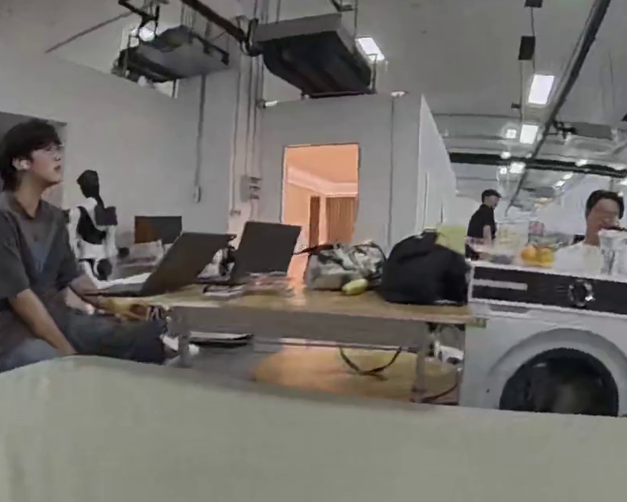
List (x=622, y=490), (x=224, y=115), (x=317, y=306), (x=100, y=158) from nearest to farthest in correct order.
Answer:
(x=622, y=490), (x=317, y=306), (x=100, y=158), (x=224, y=115)

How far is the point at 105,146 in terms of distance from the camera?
507.4 centimetres

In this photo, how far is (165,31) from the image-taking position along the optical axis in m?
5.14

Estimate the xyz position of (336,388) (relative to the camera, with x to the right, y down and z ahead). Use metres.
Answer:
(0.072, 0.430, 1.369)

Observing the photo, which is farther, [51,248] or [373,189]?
[373,189]

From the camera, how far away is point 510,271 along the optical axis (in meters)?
1.10

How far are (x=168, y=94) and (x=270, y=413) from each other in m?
6.37

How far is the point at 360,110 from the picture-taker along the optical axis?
247.15 inches

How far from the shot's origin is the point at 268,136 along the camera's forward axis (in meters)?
6.61

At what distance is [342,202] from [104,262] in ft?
12.78

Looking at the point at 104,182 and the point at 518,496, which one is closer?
the point at 518,496

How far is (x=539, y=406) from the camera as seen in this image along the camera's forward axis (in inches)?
42.67

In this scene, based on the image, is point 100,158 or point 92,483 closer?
point 92,483

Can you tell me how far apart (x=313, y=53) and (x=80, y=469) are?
543.9cm

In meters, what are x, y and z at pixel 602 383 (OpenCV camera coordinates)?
(0.790, 0.321, 1.024)

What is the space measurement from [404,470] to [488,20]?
26.170ft

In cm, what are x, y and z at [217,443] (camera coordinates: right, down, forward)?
(-15.0, 28.0, 62.2)

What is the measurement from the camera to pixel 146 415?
2.402 feet

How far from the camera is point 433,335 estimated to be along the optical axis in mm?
1191

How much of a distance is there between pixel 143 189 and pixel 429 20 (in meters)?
5.25

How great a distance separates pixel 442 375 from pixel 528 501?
0.81m

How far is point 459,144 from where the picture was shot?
7653 millimetres

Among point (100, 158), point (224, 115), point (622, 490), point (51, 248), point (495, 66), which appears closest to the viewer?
point (622, 490)
